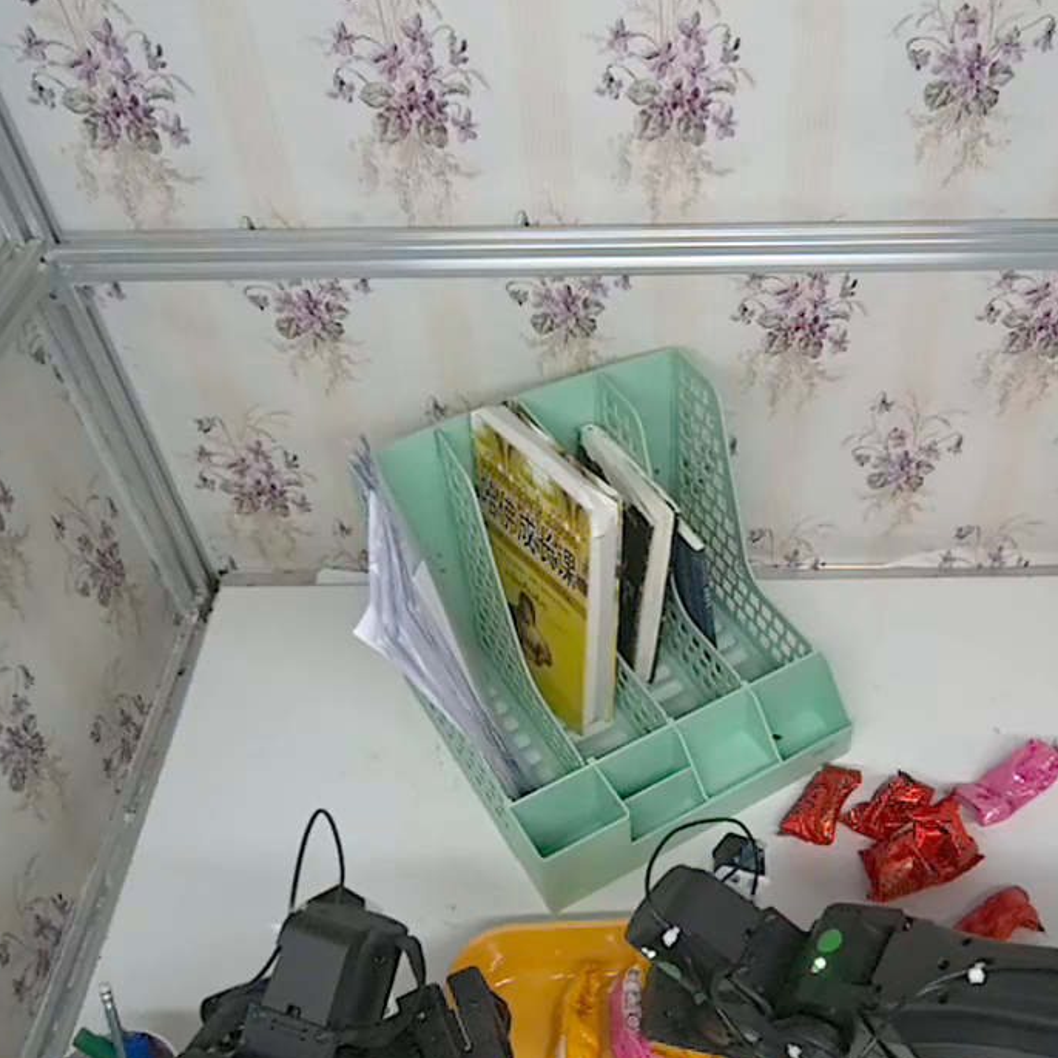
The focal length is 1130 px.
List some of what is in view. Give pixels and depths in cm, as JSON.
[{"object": "black white book", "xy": [645, 517], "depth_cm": 98.2}, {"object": "yellow cover book", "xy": [557, 529], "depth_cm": 94.6}, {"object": "mint green file organizer", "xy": [591, 555], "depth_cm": 93.1}, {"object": "dark blue book", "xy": [694, 589], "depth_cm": 105.8}, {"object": "white paper stack", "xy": [398, 617], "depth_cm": 79.6}]
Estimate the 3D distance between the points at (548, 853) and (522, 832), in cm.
3.2
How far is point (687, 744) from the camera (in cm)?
99.4
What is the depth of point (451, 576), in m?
1.08
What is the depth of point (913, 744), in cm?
108.4
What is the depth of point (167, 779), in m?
1.07
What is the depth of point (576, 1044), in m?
0.84
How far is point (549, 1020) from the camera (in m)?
0.88
